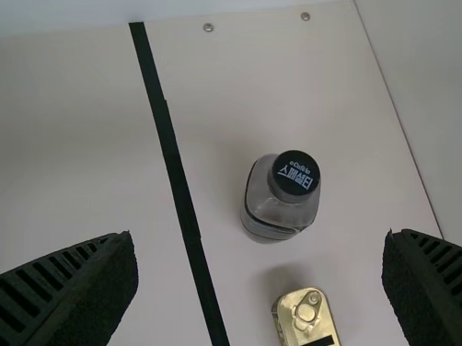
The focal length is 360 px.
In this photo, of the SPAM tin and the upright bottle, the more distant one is the SPAM tin.
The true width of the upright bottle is six centimetres.
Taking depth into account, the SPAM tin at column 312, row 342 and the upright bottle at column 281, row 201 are sixteen centimetres apart.
